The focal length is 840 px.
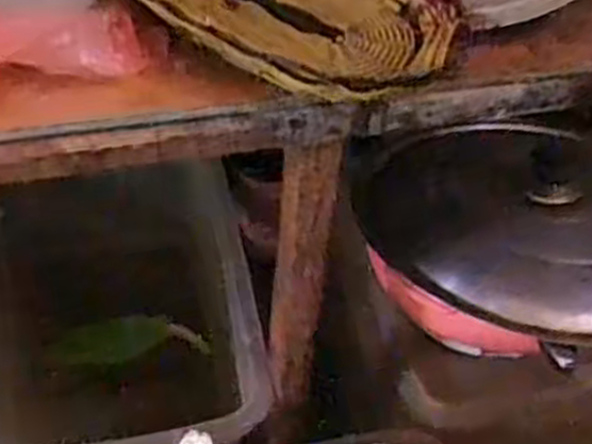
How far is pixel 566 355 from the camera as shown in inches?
22.42

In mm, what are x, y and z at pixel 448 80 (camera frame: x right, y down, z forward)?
(90, -83, 491)

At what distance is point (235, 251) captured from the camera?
2.554 ft

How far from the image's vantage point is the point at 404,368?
0.766 metres

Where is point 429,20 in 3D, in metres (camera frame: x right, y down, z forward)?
(0.080, -0.120, 0.498)

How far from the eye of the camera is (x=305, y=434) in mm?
760

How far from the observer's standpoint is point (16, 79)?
0.455m

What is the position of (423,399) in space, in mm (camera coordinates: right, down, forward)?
(116, 161, 758)

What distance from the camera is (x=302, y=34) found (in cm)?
49.2

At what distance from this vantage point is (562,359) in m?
0.571

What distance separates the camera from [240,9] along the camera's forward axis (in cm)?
50.0

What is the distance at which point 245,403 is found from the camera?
75.5cm
